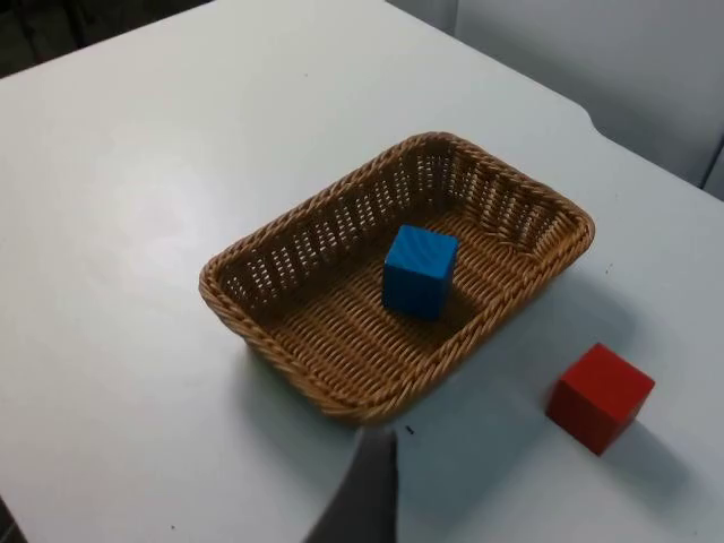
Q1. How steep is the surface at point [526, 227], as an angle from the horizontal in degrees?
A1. 76°.

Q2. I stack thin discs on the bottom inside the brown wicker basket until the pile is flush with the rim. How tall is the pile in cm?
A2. 5.8 cm.

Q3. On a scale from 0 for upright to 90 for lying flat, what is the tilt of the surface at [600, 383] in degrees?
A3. 90°.

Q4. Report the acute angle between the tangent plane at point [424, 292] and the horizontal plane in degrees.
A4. 89°.

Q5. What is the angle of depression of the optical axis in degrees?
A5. 47°.

